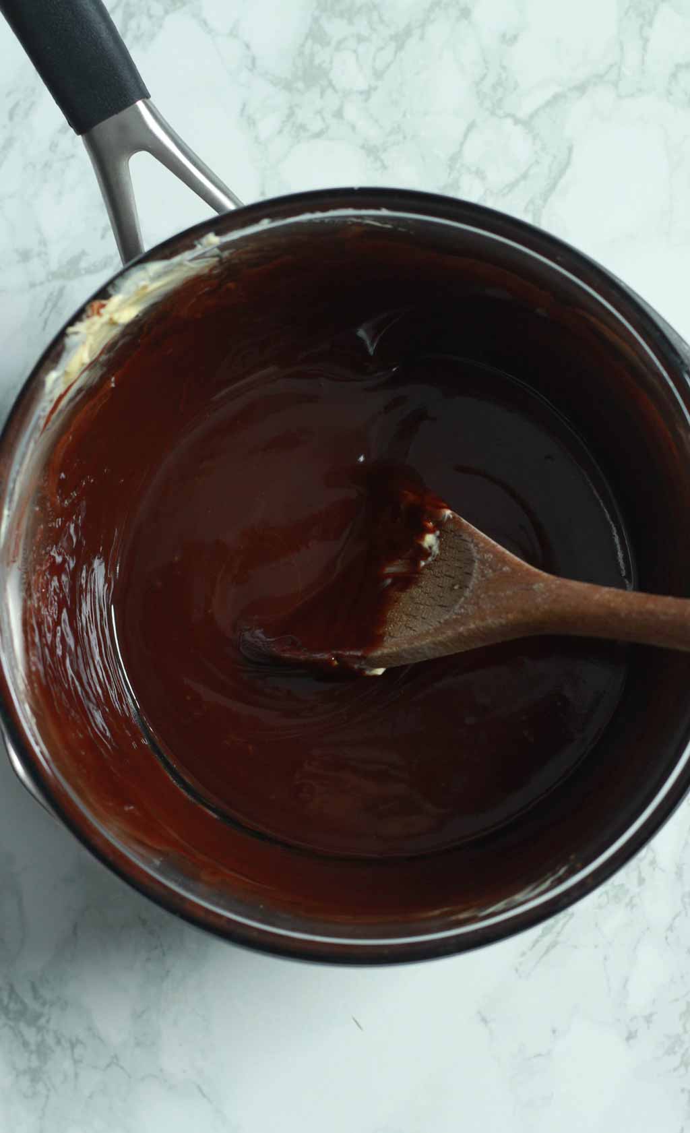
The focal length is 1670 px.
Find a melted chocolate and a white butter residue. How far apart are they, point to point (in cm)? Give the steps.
Melted chocolate: pixel (269, 540), depth: about 42.2 cm
White butter residue: pixel (124, 309), depth: about 38.6 cm
Offset in the image plane: about 6.2 cm
Depth offset = 42.2 - 38.6 = 3.6 cm
Distance = sqrt(offset in the image plane^2 + depth offset^2) = sqrt(6.2^2 + 3.6^2) = 7.2 cm
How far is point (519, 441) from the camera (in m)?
0.423
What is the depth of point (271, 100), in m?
0.447
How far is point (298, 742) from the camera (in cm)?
41.6
